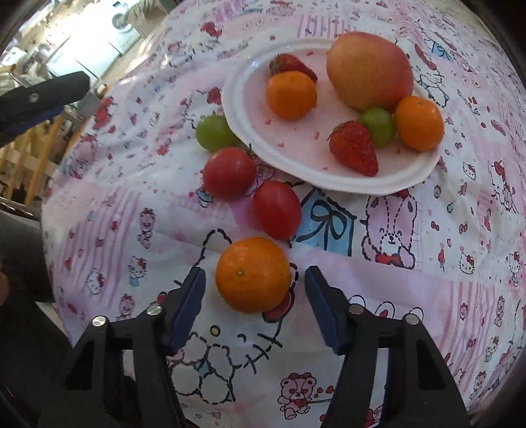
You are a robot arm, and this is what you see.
Before I do anything, I need to know how wide the loose tangerine at (253, 275) is. [mm] Number only.
=> 41
Camera distance of the apple at (369, 70)? [mm] Number only.
=> 100
I need to know which is nearer the camera, the loose tangerine at (253, 275) or the green grape at (214, 131).
=> loose tangerine
Estimate the true distance between the apple at (369, 70) and the white plate at (249, 138). [mm] Number only.
=> 107
